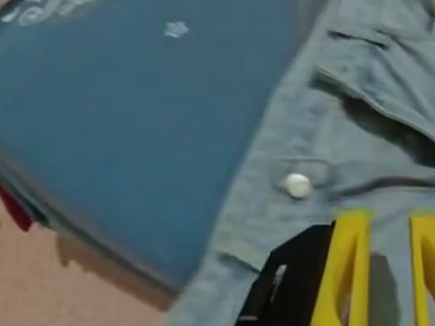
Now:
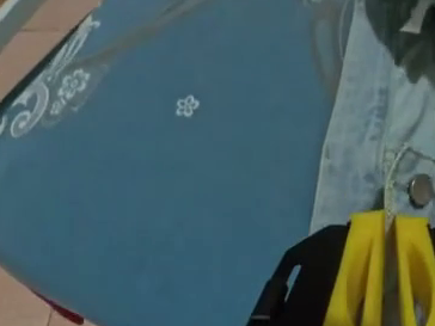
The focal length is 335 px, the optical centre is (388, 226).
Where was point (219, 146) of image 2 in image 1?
[194, 67]
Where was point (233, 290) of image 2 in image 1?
[176, 181]
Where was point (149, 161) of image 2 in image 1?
[133, 68]
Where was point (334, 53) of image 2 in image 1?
[309, 17]
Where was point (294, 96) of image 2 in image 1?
[267, 42]
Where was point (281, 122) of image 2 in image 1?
[250, 59]
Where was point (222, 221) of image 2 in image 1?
[182, 124]
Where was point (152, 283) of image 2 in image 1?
[108, 164]
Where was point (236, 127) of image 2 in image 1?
[212, 55]
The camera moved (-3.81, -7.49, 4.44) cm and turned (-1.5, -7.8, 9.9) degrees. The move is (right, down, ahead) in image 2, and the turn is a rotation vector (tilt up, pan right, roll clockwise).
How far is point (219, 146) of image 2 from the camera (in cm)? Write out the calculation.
In image 1: (194, 67)
Lens distortion: too large to triangulate
Depth ≈ 30.3 cm
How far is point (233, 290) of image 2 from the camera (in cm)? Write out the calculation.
In image 1: (176, 181)
Lens distortion: too large to triangulate
Depth ≈ 27.0 cm
